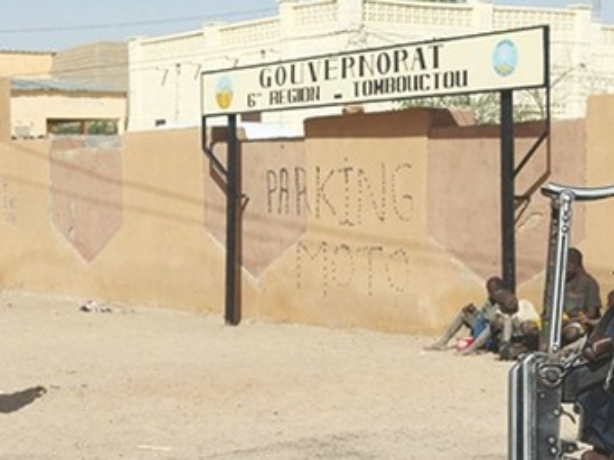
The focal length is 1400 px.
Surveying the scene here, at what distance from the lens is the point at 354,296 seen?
45.7 ft

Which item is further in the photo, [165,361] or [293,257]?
[293,257]

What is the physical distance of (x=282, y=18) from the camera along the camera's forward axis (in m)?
29.8

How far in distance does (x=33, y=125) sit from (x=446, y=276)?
2676 cm

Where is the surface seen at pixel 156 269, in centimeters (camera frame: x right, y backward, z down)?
(-185, -1719, 49)

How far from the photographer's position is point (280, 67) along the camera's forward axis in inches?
562

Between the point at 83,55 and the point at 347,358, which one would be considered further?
the point at 83,55

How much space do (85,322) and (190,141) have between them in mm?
2437

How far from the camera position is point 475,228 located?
12499 mm

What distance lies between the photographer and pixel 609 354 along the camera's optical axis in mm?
2183

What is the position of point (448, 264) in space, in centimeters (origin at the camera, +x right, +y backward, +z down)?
(130, -1275, 31)

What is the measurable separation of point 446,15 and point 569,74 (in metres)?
3.10

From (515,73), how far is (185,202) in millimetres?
5846

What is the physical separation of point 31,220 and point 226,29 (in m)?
13.2

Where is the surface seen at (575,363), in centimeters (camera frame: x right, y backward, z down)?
(43, -220, 21)

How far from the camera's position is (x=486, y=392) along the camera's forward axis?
9.67 m

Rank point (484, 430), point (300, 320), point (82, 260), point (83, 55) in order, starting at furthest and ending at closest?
1. point (83, 55)
2. point (82, 260)
3. point (300, 320)
4. point (484, 430)

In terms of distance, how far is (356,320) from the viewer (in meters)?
13.9

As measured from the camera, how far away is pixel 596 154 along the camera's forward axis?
11515 mm

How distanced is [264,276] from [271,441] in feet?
23.2

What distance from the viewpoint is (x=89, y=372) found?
11.5 metres

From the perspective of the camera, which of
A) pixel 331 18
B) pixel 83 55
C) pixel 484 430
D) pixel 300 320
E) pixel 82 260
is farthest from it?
pixel 83 55

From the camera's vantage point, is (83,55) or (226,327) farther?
(83,55)
